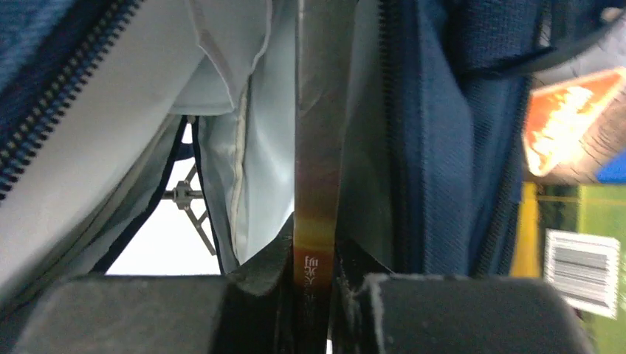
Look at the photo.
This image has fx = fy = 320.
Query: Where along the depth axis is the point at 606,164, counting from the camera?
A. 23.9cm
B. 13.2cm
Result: B. 13.2cm
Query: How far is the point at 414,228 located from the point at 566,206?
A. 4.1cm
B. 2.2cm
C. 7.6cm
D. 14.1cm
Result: C. 7.6cm
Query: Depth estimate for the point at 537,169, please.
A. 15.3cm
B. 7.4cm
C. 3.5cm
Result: A. 15.3cm
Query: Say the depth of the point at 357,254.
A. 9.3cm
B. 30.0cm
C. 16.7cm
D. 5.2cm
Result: A. 9.3cm
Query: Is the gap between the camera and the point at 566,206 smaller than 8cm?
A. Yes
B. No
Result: B. No
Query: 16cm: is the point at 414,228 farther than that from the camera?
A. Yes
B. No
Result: B. No
